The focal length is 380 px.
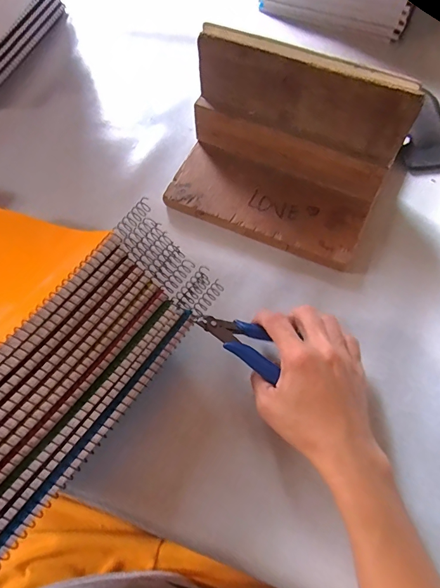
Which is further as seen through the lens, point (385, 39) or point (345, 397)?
point (385, 39)

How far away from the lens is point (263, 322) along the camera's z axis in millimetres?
310

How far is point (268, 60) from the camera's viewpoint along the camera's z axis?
33.8 centimetres

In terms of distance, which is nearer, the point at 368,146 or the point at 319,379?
the point at 319,379

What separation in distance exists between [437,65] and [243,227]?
35.6 centimetres

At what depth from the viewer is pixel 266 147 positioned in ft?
1.338

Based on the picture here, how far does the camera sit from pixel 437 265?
0.376 metres

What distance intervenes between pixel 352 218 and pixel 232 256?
128 millimetres

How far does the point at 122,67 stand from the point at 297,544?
0.759m

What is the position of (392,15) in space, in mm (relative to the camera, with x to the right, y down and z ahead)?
(229, -369, 501)

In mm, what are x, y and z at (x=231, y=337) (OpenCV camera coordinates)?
(10, 37, 317)

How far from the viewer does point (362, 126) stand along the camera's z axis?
13.65 inches

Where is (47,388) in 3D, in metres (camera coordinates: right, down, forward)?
(-0.116, 0.064, 0.255)

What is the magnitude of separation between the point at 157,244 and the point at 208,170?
0.143m

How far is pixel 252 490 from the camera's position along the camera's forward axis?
30.3 centimetres

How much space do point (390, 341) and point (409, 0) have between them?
1.468 feet

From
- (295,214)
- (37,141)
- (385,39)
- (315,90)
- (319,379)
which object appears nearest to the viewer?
(319,379)

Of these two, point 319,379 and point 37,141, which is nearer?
point 319,379

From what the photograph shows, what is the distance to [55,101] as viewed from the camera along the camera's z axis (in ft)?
1.619

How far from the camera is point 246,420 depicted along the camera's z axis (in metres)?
0.326

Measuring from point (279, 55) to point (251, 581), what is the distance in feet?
1.688

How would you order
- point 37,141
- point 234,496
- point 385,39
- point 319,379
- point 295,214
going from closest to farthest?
point 319,379 → point 234,496 → point 295,214 → point 37,141 → point 385,39

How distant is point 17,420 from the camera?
242mm
